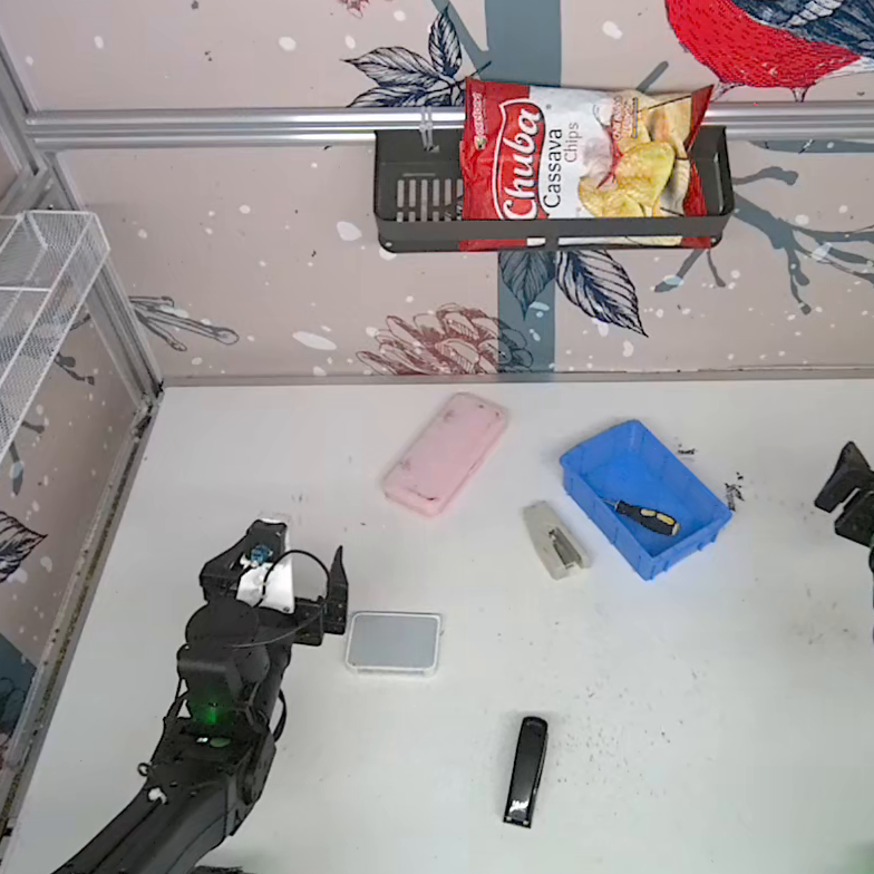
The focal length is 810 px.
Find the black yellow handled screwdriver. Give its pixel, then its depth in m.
(661, 522), 1.037 m
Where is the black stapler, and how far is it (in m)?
(521, 803), 0.810 m
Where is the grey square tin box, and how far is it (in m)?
(378, 643), 0.942 m
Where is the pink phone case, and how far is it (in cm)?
(427, 474), 109.9 cm
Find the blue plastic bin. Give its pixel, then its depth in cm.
(628, 463), 112.3 cm
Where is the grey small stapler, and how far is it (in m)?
(559, 553), 1.002 m
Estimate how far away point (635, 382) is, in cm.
125.8
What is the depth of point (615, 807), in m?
0.84
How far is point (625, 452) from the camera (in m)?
1.12
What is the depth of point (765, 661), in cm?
94.9
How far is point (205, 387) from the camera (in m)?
1.26
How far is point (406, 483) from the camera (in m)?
1.09
